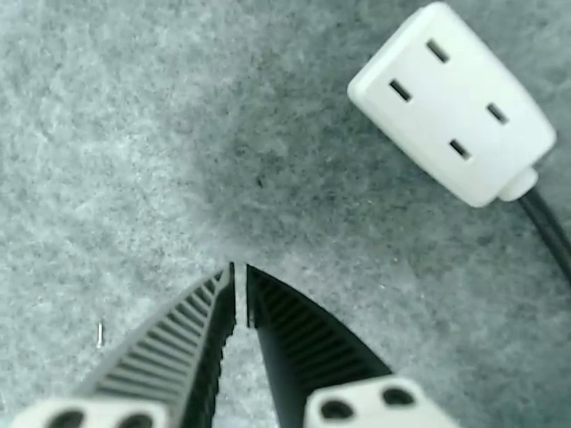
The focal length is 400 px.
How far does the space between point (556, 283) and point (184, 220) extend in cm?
12.0

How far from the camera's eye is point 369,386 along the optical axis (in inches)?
2.88

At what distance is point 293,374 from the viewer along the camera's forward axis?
84mm

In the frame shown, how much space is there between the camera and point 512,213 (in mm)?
122

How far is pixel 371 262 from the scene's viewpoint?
0.131m

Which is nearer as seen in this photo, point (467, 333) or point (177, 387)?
point (177, 387)

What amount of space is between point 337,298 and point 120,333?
0.270 ft

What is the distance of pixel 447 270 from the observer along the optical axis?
0.129 metres

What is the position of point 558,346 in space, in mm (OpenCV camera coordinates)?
(88, 45, 131)

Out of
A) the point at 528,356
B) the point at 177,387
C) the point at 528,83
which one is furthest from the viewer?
the point at 528,356

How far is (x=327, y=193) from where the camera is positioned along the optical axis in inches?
5.01

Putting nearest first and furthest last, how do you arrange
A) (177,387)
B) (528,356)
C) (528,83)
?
(177,387)
(528,83)
(528,356)

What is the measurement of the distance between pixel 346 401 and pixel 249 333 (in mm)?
78

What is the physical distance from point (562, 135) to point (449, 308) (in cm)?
6.1

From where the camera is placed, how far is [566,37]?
4.22 inches

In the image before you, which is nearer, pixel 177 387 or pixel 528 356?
pixel 177 387

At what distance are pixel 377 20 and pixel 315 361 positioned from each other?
0.297 feet

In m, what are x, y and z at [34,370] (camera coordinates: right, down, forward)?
(-0.101, 0.065, 0.162)

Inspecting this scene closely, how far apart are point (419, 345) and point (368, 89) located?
87 millimetres

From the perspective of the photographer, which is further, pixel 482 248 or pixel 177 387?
pixel 482 248

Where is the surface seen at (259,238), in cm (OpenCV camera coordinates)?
(-0.9, 1.0, 13.4)

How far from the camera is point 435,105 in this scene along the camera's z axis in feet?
0.330

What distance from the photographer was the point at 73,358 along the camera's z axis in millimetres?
157
